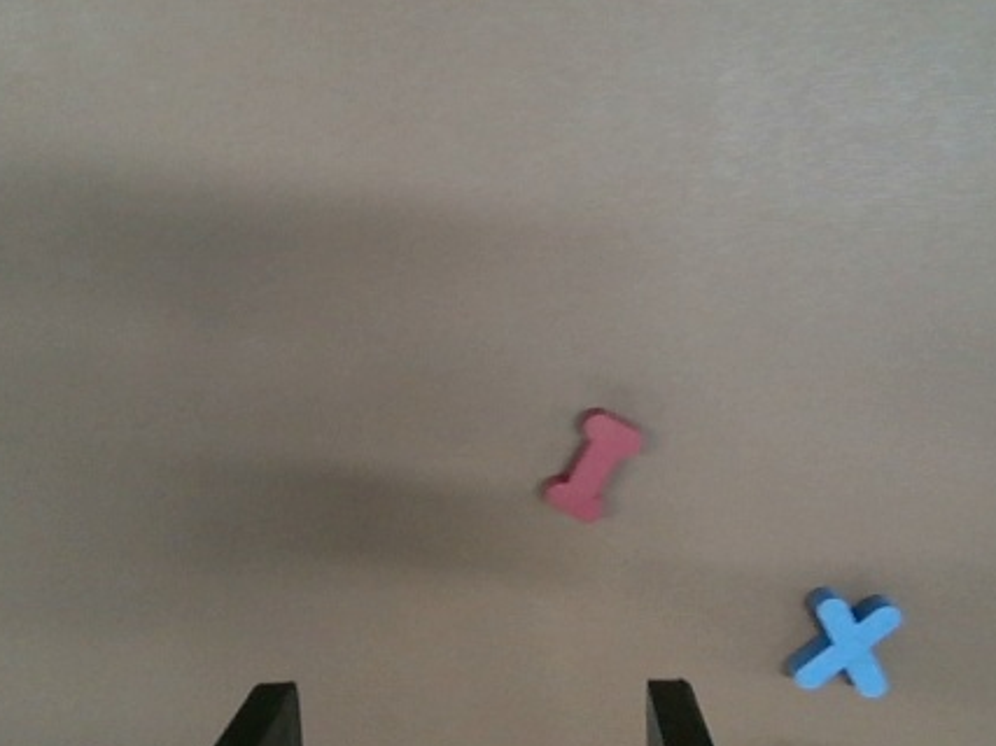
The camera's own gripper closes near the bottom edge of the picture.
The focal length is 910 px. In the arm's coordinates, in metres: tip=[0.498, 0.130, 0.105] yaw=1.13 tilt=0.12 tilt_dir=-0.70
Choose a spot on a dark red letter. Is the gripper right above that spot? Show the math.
Dark red letter: pixel (588, 465)
Going straight down, the gripper lands at: (503, 504)
Gap right in the picture ≈ 0.025 m
Gap up in the picture ≈ 0.014 m
Picture right, in the arm's axes = (cos(yaw), sin(yaw)) = (cos(1.13), sin(1.13)) = (0.427, 0.904)
Picture up, in the arm's axes = (-sin(yaw), cos(yaw)) = (-0.904, 0.427)
Move = gap right × picture right + gap up × picture up = 0.025 × (0.427, 0.904) + 0.014 × (-0.904, 0.427) = (-0.002, 0.029) m
New position = tip + move = (0.498, 0.130) + (-0.002, 0.029) = (0.496, 0.159) m
Length of the move = √((-0.002)² + 0.029²) = 0.029 m
Lined up (within 0.02 m)? 0.029 ≥ 0.02, so no
